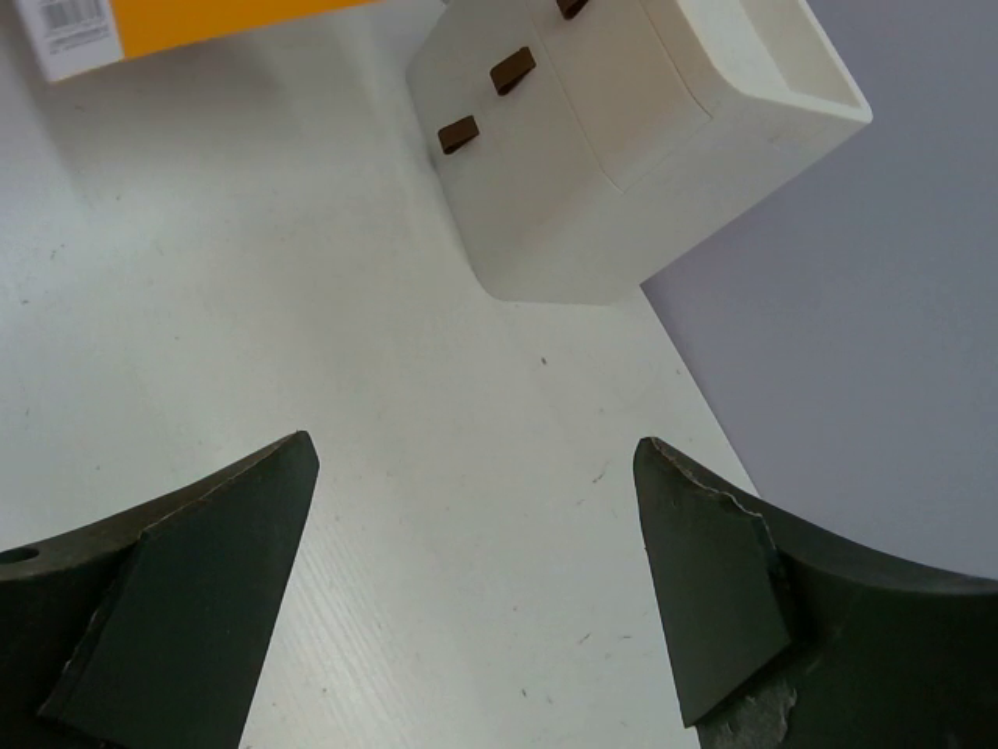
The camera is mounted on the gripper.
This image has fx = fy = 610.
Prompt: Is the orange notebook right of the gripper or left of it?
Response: The answer is left.

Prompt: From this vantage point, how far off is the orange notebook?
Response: I'd say 25.4 centimetres.

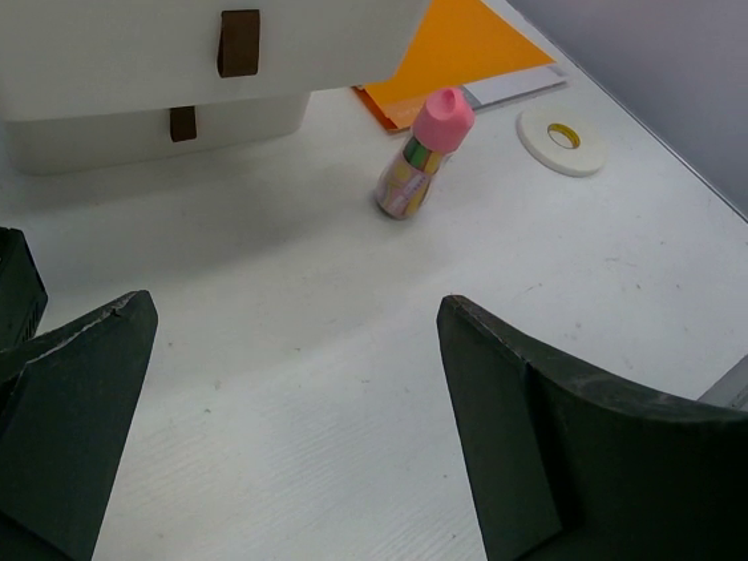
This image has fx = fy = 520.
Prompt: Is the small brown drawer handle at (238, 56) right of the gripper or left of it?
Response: The answer is left.

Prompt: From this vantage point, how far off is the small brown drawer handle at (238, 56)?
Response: I'd say 28.0 centimetres.

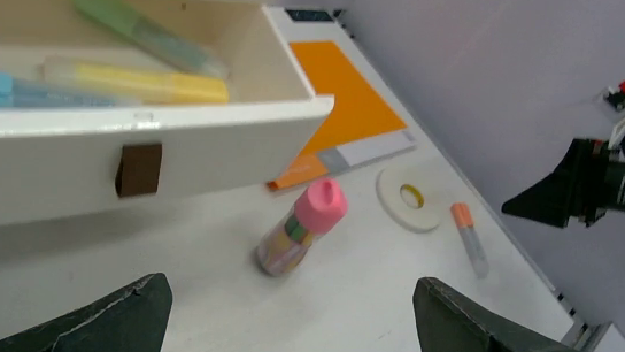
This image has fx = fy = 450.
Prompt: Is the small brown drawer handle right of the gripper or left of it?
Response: The answer is left.

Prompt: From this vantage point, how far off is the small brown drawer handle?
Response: I'd say 24.3 centimetres.

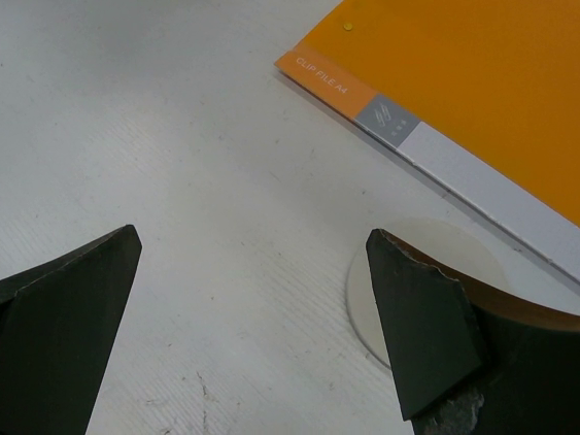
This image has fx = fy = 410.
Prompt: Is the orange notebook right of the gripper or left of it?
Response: The answer is right.

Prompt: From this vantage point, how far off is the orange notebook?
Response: I'd say 35.1 centimetres.

